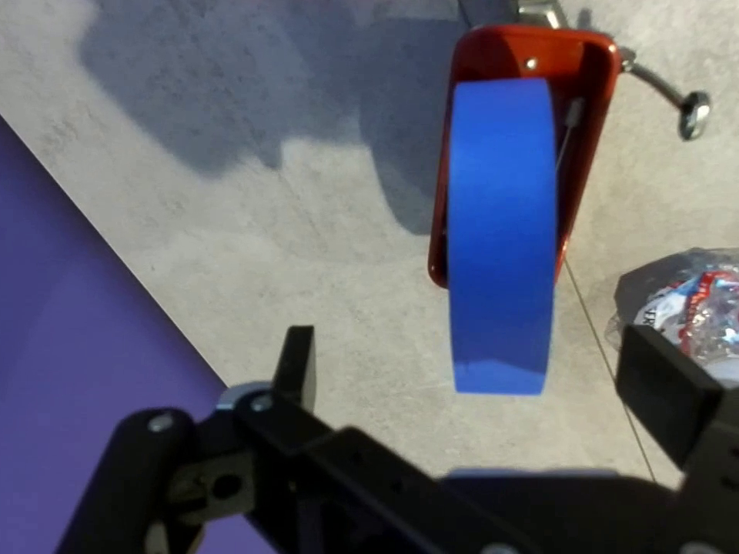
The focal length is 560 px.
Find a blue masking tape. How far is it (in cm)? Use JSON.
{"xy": [503, 151], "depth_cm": 13.1}
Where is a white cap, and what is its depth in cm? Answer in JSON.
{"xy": [736, 372], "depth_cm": 21.1}
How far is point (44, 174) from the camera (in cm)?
30.3
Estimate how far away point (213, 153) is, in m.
0.27
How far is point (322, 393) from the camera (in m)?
0.35
